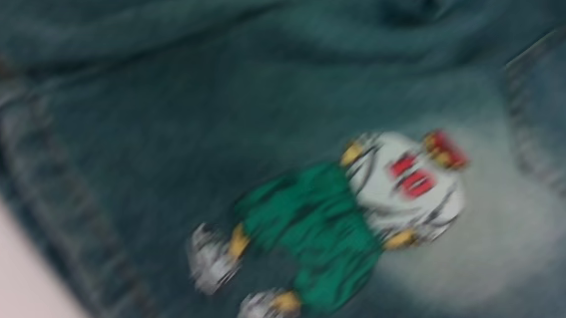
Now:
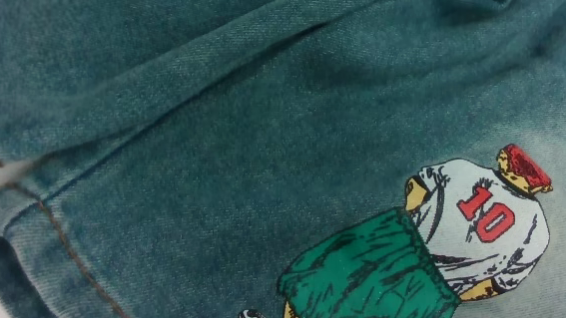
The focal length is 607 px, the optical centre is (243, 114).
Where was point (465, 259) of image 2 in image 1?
[391, 210]
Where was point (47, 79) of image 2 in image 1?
[46, 10]
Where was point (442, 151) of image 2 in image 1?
[379, 124]
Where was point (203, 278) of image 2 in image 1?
[165, 190]
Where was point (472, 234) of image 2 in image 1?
[398, 191]
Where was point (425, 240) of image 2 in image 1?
[356, 191]
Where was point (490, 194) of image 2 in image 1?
[416, 162]
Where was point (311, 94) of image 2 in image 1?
[271, 60]
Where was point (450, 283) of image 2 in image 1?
[378, 228]
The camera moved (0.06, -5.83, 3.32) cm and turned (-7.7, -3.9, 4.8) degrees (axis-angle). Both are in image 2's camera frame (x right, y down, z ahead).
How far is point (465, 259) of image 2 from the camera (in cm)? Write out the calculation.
Same point in image 1: (391, 210)
Lens distortion: small
Corrected for the turn = (391, 210) rotated by (7.7, 3.9, -4.8) degrees = (438, 114)
Disparity in y = 114 − 259 = -145 px
Pixels from centre = 114 − 114 = 0 px
Depth = (focal length × move down − pixels from centre × move ahead) ÷ disparity = (607 × (-5.83) − 0 × 3.32) ÷ (-145) = (-3538.81 − 0) ÷ (-145) = -3538.81 ÷ (-145) = 24.4 cm
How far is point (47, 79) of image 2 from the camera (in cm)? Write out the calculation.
Same point in image 1: (46, 10)
Lens distortion: small
Corrected for the turn = (46, 10) rotated by (7.7, 3.9, -4.8) degrees = (74, -58)
Disparity in y = -58 − 79 = -137 px
Pixels from centre = -58 − 114 = -172 px
Depth = (focal length × move down − pixels from centre × move ahead) ÷ disparity = (607 × (-5.83) − (-172) × 3.32) ÷ (-137) = (-3538.81 − (-571.04)) ÷ (-137) = -2967.77 ÷ (-137) = 21.7 cm
